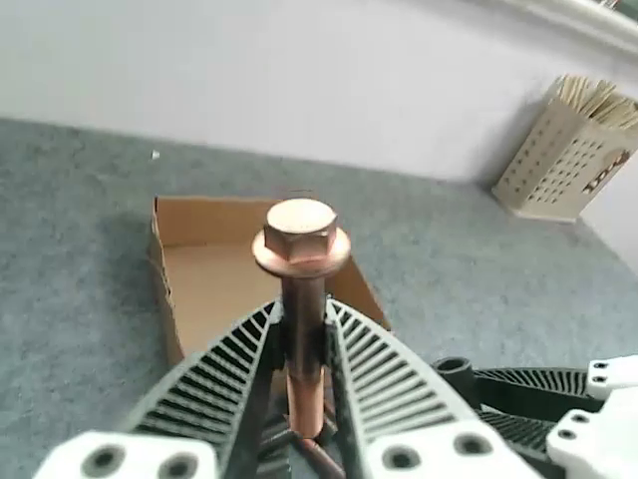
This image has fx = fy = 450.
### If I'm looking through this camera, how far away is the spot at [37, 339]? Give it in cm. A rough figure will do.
Roughly 29 cm.

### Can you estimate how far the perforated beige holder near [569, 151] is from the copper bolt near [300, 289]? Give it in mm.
Roughly 614 mm.

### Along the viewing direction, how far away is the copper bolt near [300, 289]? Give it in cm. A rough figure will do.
Roughly 10 cm.

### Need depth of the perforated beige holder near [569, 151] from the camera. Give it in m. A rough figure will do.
Roughly 0.60 m.

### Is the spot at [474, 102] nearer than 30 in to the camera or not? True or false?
True.

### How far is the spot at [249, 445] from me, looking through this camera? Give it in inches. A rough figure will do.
Roughly 4 in.

